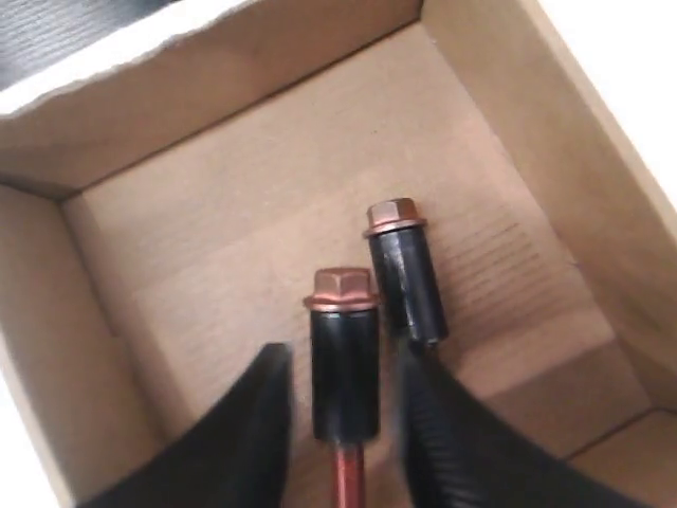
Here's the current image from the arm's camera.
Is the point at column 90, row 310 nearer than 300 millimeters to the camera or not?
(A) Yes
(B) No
A
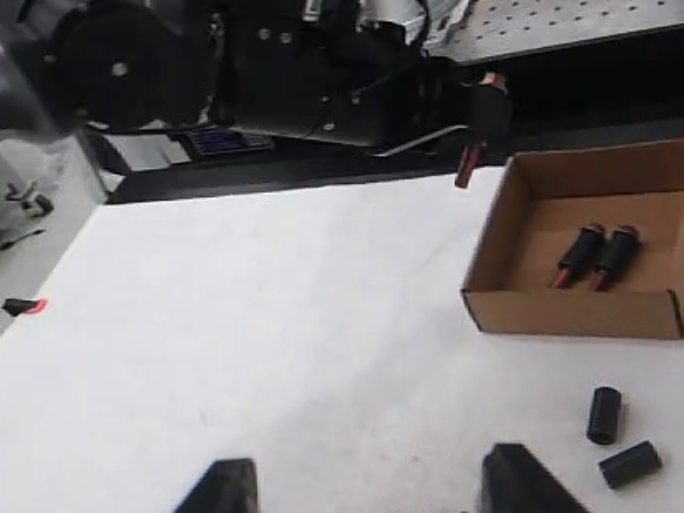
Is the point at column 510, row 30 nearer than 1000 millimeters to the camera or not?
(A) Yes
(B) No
A
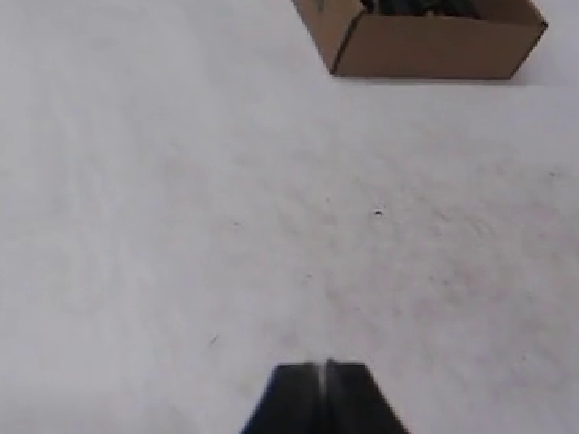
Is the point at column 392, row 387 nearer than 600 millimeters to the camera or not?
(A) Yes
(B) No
A
